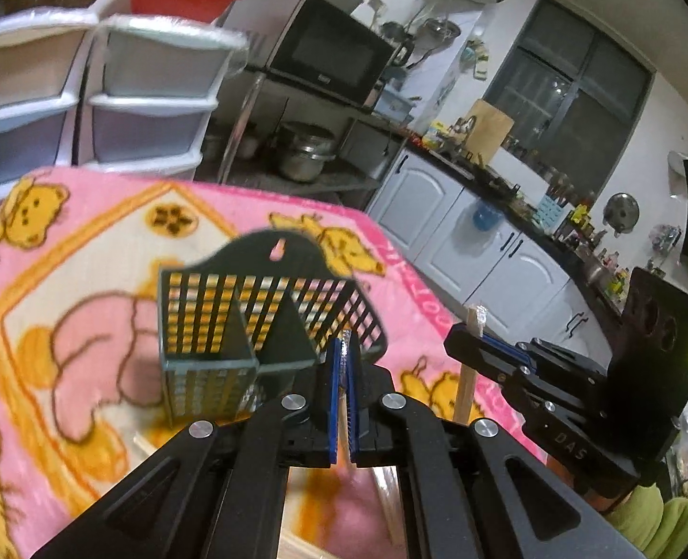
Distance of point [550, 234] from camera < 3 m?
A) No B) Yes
B)
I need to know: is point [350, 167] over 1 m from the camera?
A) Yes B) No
A)
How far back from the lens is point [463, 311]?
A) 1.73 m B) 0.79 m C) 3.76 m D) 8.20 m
A)
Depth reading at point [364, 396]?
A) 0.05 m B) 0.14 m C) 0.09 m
C)
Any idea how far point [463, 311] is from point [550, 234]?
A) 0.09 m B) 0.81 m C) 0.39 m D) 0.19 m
B)
